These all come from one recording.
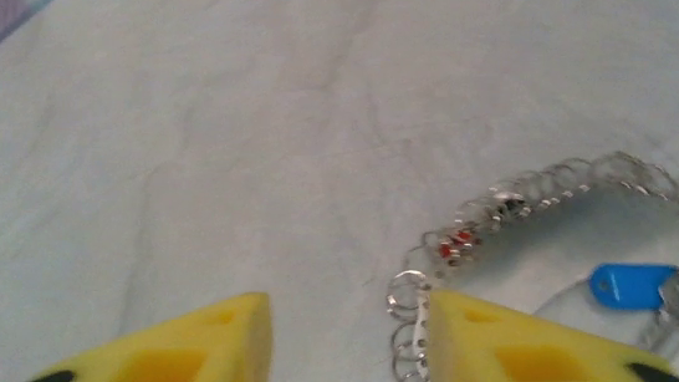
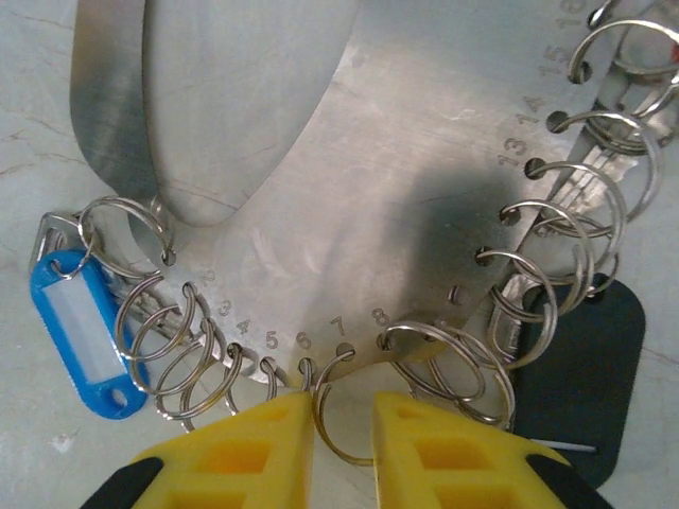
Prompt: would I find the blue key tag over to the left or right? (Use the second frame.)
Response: Left.

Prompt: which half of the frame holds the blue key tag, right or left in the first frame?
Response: Right.

